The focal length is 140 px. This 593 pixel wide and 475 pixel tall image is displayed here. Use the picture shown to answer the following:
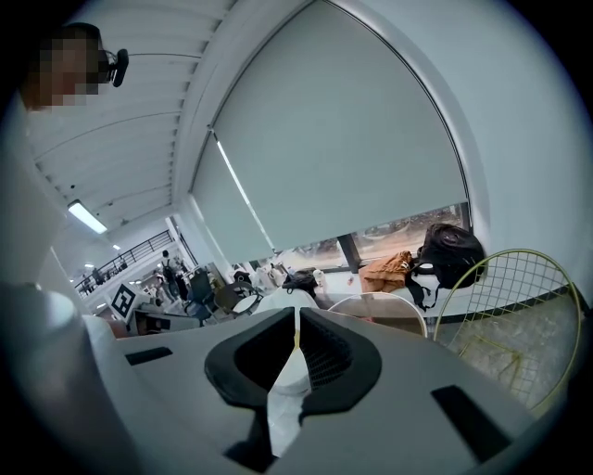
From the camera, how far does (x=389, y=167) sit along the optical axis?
27.04 inches

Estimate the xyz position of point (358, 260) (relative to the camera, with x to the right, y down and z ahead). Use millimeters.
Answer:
(526, 178, 1194)

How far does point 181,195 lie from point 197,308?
230.4 cm

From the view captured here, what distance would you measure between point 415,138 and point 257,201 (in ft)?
4.68

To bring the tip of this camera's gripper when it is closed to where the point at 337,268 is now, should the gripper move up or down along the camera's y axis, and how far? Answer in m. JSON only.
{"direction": "down", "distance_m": 0.228}

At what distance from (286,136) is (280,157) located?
0.564ft

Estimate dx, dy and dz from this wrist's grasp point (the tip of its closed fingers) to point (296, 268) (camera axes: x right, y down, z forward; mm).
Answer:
(-16, 290, 1575)

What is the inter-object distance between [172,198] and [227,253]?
2.17 meters

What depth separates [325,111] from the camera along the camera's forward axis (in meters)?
0.72

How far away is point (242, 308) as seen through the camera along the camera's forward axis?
1536 mm

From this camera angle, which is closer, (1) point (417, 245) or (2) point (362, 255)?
(1) point (417, 245)

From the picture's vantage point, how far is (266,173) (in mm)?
1213

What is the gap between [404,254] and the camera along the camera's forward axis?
2.810ft

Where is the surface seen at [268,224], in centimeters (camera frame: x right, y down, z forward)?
(-33.2, -17.5, 150.5)

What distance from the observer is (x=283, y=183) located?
3.817 feet

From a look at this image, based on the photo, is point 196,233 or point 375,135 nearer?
point 375,135

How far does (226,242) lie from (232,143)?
1677 mm

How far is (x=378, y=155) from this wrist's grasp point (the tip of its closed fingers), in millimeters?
931

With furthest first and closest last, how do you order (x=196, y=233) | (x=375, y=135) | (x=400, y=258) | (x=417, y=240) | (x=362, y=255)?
1. (x=196, y=233)
2. (x=362, y=255)
3. (x=417, y=240)
4. (x=400, y=258)
5. (x=375, y=135)

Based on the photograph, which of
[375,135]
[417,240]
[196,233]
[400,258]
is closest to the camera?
[375,135]

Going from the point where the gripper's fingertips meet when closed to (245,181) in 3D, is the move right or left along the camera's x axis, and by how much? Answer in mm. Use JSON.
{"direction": "left", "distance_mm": 579}

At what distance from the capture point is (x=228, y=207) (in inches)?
72.83

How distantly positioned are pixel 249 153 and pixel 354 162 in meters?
1.00

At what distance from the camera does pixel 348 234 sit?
3.732ft

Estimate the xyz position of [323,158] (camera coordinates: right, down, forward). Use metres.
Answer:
(0.171, -0.563, 0.883)

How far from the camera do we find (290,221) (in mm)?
1311

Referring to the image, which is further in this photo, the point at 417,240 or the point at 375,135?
the point at 417,240
